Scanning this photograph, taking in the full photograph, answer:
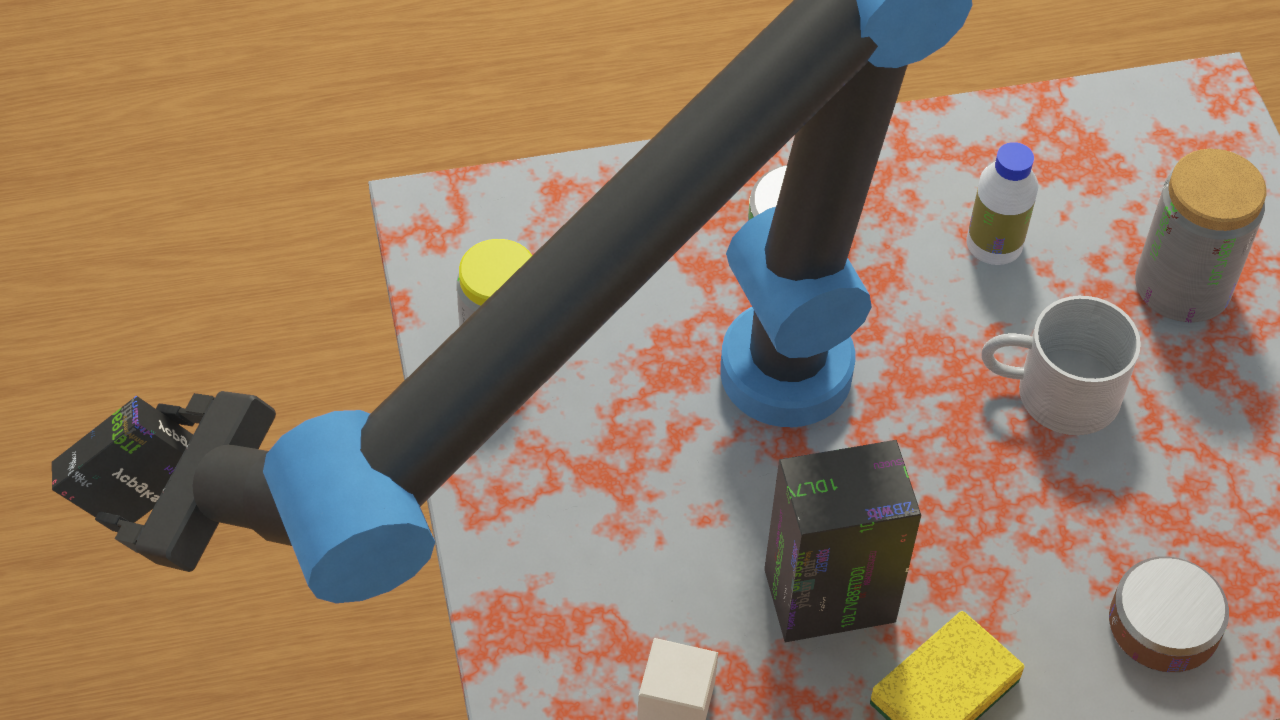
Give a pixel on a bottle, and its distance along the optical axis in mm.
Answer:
[1003,206], 1898 mm

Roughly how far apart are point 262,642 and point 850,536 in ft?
3.808

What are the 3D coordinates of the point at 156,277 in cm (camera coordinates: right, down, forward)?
(-60.9, -10.4, 291.5)

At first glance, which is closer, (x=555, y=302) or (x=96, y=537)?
(x=555, y=302)

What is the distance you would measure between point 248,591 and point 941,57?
3.952 feet

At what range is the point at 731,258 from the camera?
179.1cm

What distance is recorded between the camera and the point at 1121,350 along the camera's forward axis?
1864 millimetres

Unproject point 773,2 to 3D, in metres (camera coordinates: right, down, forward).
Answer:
(0.185, -0.496, 3.211)

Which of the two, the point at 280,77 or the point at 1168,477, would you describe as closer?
the point at 1168,477

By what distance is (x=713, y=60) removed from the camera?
3.147 metres

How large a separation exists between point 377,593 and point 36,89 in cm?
183.0

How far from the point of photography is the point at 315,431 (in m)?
1.428

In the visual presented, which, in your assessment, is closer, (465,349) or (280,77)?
(465,349)

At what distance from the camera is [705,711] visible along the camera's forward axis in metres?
1.686

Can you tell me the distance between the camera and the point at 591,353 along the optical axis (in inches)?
74.74

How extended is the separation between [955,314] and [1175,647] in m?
0.356

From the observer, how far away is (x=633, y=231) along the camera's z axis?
1.459 metres

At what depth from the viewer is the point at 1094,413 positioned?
183.9cm

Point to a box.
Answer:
(840, 539)
